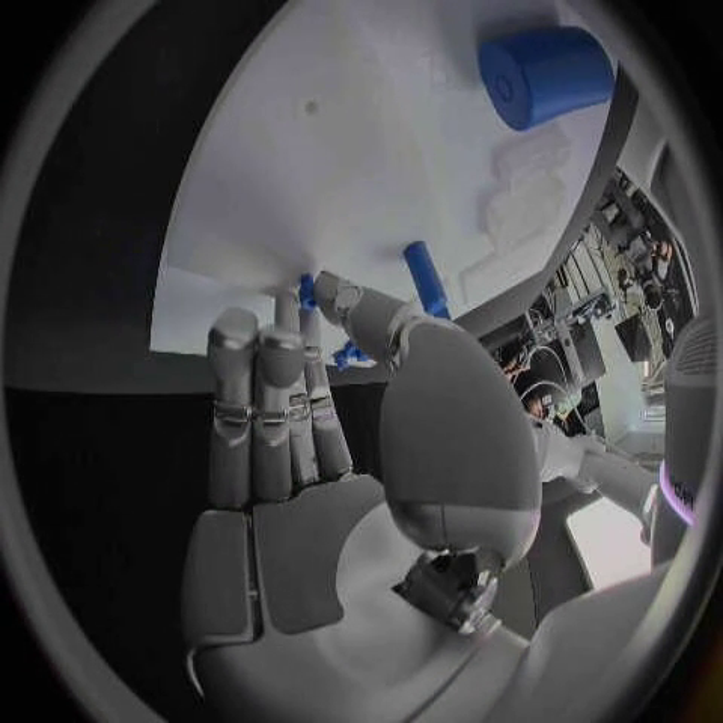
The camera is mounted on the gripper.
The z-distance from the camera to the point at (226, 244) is 8.2 cm.
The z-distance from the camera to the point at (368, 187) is 9.2 cm.
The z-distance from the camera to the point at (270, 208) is 7.8 cm.
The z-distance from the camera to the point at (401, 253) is 14.9 cm.
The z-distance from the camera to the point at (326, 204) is 9.0 cm.
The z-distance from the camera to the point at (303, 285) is 11.7 cm.
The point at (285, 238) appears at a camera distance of 9.6 cm.
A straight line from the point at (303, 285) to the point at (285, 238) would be 2.7 cm long.
